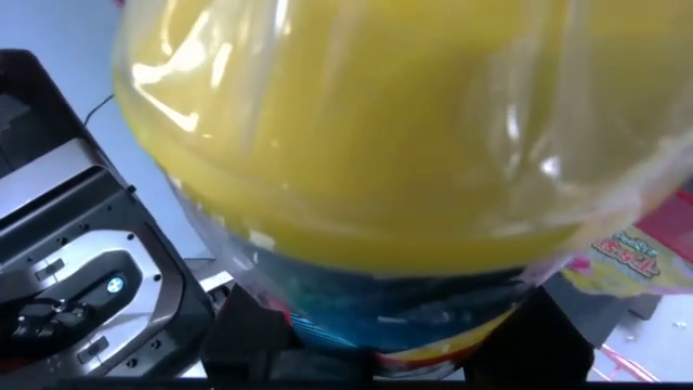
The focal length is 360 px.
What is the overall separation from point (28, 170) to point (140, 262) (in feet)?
0.576

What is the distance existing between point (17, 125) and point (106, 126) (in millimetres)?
1172

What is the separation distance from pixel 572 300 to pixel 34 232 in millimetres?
768

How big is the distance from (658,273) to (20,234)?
78.0 centimetres

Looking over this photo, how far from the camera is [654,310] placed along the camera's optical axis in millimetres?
1047

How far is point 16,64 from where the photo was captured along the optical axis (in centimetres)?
47.3

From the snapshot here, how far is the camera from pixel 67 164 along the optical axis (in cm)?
42.7

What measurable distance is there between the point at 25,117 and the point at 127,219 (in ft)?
0.651

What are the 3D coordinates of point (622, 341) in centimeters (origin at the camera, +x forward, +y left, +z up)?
(103.6, -81.5, -43.1)

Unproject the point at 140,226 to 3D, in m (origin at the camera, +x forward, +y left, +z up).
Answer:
(0.425, 0.243, -0.039)

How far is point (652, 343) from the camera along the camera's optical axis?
3.378 feet

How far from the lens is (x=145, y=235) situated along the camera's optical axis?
0.423 metres

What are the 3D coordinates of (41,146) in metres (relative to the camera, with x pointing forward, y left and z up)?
(0.451, 0.382, 0.060)

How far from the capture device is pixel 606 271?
1.696ft

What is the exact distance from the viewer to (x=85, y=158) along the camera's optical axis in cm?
43.3

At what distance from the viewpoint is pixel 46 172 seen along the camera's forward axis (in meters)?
0.421

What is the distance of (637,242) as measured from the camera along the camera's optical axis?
0.459 metres

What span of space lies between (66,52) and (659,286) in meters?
2.103
